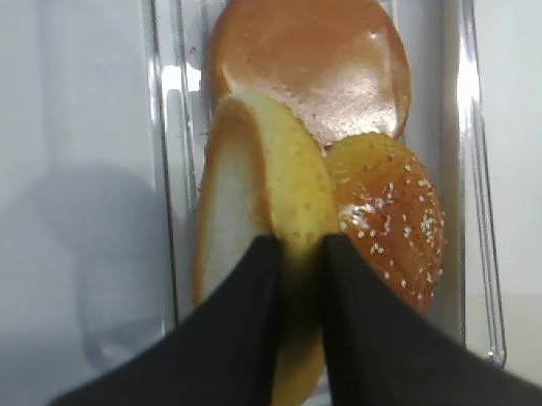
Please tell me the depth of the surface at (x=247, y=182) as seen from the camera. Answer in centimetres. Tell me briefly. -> It's 13.1cm away.
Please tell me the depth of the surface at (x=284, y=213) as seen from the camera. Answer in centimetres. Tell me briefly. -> It's 11.5cm away.
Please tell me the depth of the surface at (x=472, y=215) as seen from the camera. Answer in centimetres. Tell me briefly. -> It's 26.3cm away.
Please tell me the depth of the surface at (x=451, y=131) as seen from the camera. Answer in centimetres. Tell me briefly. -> It's 25.2cm away.
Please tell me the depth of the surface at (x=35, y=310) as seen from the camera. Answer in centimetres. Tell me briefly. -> It's 20.6cm away.
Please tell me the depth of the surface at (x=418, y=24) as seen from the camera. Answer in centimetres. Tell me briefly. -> It's 25.0cm away.
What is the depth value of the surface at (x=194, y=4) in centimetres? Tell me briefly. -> I'd estimate 22.0cm.
